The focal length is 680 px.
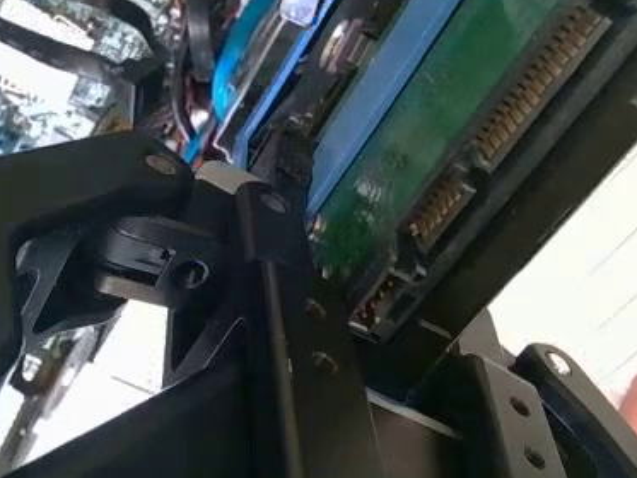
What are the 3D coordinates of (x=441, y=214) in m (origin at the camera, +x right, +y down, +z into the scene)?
(0.019, -0.004, 0.103)

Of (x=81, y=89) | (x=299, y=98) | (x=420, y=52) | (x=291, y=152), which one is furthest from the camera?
(x=81, y=89)

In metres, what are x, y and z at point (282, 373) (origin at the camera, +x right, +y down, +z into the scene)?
(-0.004, 0.015, 0.078)

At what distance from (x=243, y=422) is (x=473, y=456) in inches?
1.28

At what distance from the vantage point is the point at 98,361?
25.7 cm

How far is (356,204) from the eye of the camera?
0.124 m

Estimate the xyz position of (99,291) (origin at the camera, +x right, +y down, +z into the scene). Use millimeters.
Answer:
(-33, 8, 103)

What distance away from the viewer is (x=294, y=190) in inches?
5.36

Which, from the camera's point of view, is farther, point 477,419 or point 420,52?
point 420,52

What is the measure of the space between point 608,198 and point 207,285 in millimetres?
358

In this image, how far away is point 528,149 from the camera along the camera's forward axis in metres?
0.092

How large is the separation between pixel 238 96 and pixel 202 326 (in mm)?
137

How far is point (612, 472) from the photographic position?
0.332ft

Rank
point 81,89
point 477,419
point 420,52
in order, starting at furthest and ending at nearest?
1. point 81,89
2. point 420,52
3. point 477,419

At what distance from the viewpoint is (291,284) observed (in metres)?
0.095

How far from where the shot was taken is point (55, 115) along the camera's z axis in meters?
0.353

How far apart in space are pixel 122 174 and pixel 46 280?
0.019 m

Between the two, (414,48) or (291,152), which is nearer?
(414,48)

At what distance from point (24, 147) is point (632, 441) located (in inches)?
13.43

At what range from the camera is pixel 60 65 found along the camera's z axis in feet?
0.541

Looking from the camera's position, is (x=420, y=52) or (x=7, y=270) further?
(x=420, y=52)

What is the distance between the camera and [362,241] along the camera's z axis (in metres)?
0.117

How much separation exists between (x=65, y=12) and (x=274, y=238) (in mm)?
268
